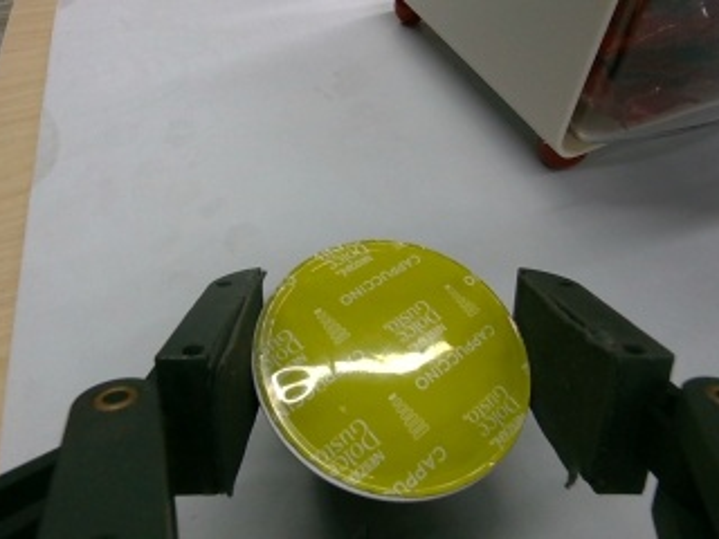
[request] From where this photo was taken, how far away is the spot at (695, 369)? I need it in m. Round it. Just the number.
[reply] 0.13
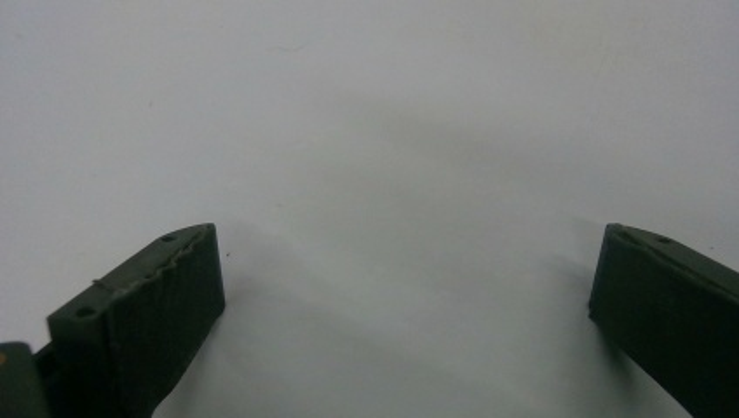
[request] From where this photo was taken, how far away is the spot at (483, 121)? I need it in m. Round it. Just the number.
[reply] 0.12
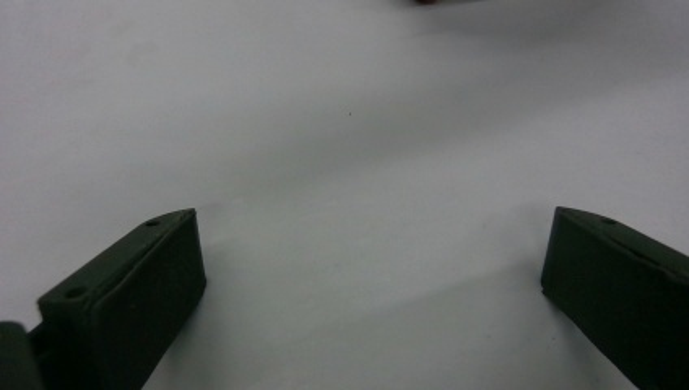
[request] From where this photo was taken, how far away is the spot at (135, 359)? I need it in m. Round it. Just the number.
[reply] 0.06
